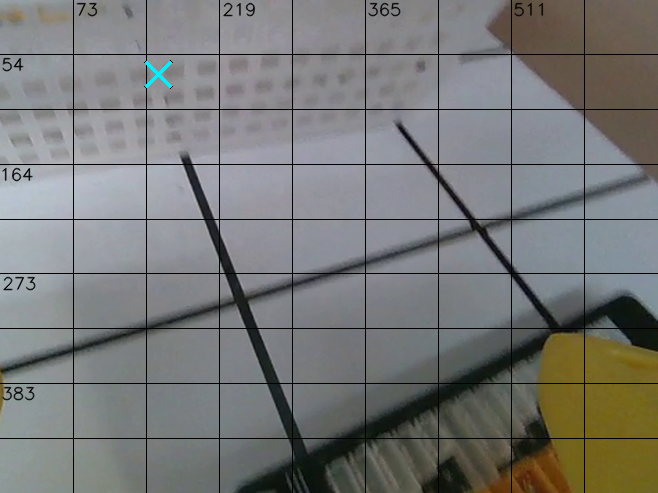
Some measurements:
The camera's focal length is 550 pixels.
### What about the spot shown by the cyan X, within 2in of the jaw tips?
no

